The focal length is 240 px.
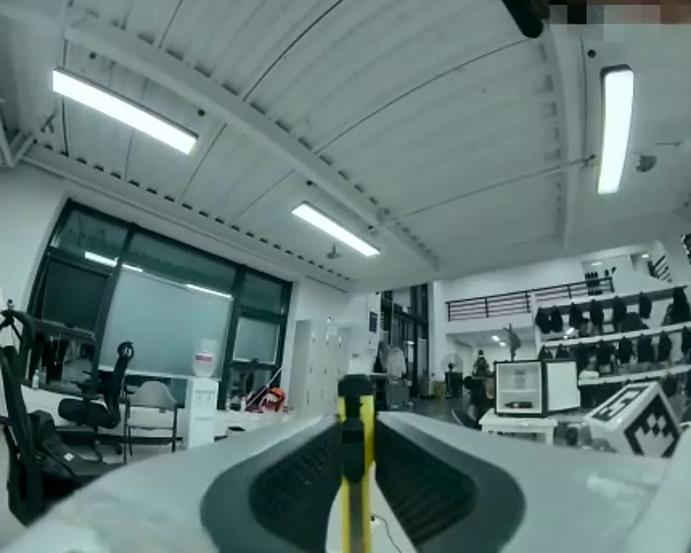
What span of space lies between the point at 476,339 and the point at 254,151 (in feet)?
21.67

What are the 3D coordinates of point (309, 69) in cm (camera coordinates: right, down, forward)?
(-23.5, -133.8, 130.9)

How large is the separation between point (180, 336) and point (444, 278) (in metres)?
3.96

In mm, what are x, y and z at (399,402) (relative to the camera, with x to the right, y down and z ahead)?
(1164, 2726, 4780)

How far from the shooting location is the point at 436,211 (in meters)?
2.60

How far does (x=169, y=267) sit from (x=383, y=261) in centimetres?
318.1

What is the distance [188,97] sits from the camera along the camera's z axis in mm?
1255

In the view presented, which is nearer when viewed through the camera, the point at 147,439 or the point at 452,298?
the point at 147,439

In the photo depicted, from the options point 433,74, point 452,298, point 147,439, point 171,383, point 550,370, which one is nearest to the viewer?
point 433,74

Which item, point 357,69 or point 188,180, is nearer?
point 357,69

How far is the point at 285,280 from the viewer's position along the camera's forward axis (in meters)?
4.25

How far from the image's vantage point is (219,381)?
296.5 centimetres

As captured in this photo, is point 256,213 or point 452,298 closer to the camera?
point 256,213

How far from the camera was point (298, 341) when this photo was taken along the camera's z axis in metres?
3.56

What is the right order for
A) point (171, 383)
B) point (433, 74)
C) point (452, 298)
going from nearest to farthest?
point (433, 74) → point (171, 383) → point (452, 298)

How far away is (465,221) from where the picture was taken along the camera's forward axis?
269.3 centimetres

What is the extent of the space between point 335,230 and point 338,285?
2217 mm

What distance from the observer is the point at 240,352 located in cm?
332.9

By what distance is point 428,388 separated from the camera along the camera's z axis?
557.9 centimetres

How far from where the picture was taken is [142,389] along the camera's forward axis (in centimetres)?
184.4

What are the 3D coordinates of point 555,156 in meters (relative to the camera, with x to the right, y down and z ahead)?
(1.819, -1.079, 1.617)

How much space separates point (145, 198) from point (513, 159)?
3.90 meters

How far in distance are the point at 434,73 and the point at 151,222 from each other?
3337 mm
